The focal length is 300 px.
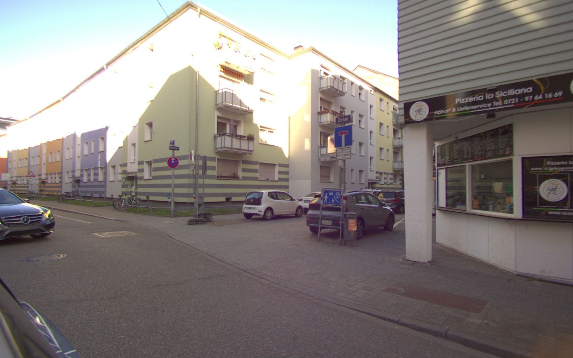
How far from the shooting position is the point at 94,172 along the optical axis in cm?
2883

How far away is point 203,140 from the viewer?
61.1 ft

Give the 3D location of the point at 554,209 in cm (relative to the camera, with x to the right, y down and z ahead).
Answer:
(471, 53, 515)

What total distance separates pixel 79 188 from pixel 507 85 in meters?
37.0

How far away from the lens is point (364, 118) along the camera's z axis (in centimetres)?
3082

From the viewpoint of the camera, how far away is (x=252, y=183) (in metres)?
21.7

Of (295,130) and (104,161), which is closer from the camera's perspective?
(295,130)

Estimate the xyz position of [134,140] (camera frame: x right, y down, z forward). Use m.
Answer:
(-11.44, -2.84, 23.08)

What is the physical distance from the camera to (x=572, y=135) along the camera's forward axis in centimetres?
500

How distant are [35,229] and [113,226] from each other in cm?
367

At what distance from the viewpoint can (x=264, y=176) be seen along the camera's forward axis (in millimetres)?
23024

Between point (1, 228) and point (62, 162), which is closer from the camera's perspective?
point (1, 228)

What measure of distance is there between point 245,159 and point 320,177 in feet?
23.2

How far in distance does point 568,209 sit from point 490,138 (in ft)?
6.06

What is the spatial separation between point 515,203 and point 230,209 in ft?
48.1

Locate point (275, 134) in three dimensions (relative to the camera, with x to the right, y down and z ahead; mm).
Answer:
(-547, -3405, 24038)

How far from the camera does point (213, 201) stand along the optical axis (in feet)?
62.5

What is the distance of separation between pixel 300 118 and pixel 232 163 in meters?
7.01

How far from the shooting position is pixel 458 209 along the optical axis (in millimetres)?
7179

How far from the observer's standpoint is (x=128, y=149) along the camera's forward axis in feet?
78.0

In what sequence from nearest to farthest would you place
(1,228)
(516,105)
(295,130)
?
1. (516,105)
2. (1,228)
3. (295,130)

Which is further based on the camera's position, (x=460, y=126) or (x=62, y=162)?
(x=62, y=162)

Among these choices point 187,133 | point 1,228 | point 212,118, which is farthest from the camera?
point 212,118
